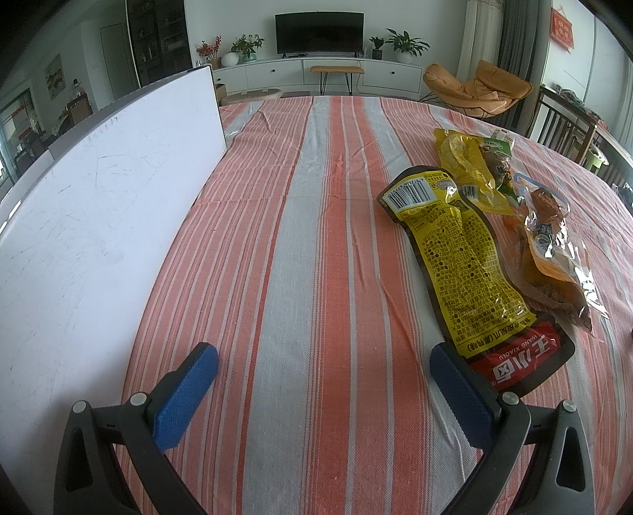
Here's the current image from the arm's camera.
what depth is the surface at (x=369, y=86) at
81.5 in
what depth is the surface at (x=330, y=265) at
5.9 in
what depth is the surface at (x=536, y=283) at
4.7 in
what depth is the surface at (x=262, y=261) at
6.0 in
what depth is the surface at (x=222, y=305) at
5.3 in
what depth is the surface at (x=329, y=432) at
3.6 in
